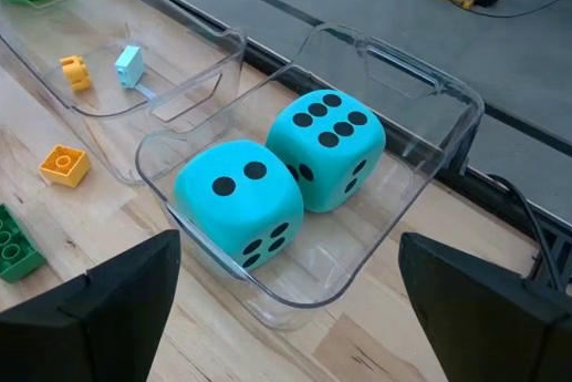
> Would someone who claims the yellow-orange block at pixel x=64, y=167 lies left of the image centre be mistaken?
no
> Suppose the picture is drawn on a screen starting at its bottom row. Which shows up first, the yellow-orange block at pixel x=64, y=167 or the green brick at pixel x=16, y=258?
the green brick
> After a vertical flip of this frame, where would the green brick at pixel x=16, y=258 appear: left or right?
left
